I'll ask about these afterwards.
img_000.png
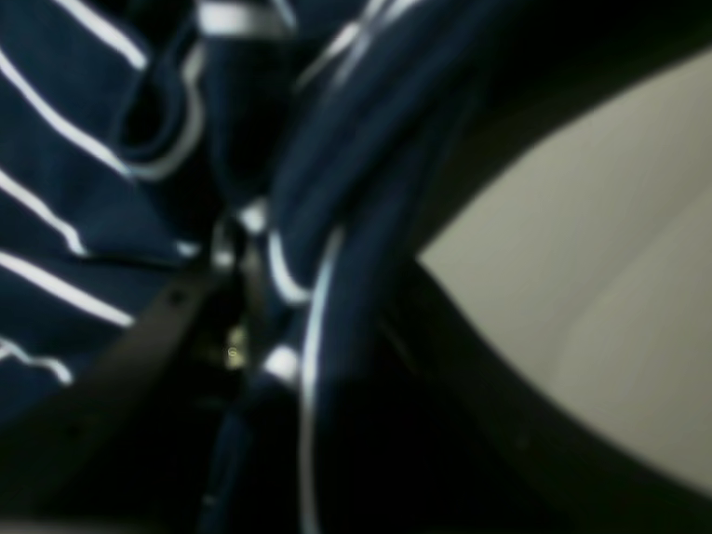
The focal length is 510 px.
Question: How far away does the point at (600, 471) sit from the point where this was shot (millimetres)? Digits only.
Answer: 56

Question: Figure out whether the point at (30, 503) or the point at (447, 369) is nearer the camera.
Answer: point at (30, 503)

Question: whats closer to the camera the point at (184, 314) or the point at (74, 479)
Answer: point at (74, 479)

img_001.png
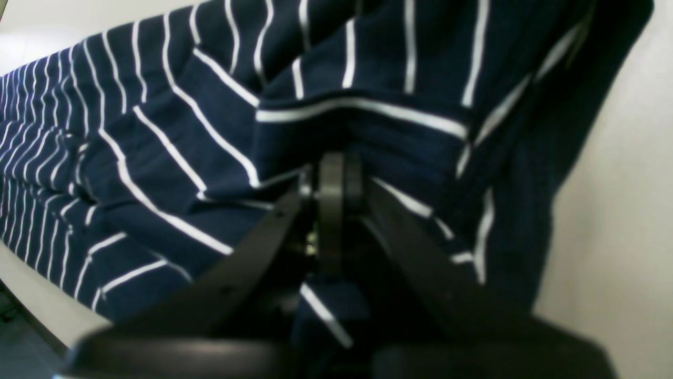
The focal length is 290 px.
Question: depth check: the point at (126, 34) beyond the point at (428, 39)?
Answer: Yep.

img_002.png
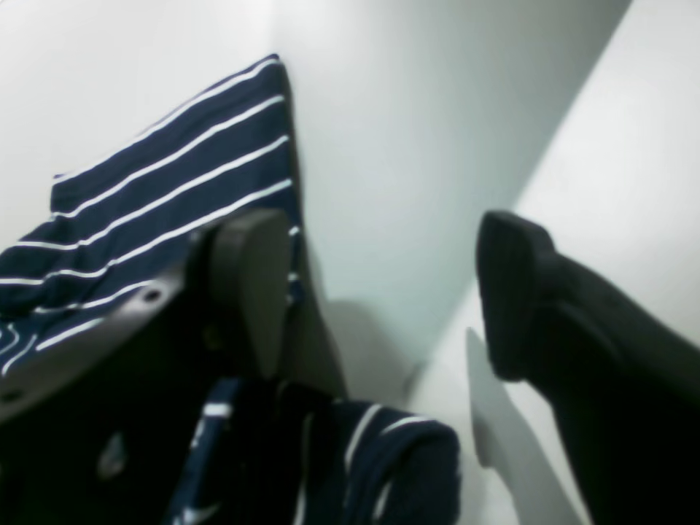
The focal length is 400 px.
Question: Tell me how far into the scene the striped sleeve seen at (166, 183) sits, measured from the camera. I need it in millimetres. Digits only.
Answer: 244

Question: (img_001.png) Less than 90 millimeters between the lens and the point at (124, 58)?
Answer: Nope.

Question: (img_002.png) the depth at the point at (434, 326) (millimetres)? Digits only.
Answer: 163

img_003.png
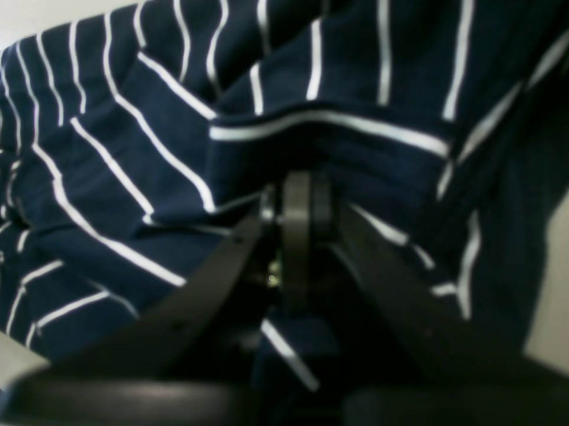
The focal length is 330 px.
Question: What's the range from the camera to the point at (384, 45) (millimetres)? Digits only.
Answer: 112

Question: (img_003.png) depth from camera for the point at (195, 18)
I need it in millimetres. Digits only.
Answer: 167

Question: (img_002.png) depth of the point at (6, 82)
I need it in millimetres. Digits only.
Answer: 377

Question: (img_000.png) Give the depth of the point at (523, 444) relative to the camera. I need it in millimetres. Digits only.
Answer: 59

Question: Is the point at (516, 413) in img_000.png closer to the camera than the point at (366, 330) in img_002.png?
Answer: Yep.

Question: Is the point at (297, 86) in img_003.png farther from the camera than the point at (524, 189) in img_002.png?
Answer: Nope.

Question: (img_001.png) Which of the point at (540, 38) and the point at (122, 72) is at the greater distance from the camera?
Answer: point at (122, 72)

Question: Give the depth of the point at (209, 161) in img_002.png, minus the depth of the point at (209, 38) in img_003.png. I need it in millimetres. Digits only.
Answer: 73

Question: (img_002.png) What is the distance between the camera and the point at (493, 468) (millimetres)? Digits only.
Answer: 141

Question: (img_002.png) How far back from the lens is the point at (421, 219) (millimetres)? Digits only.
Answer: 176

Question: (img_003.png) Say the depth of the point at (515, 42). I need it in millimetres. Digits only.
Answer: 98

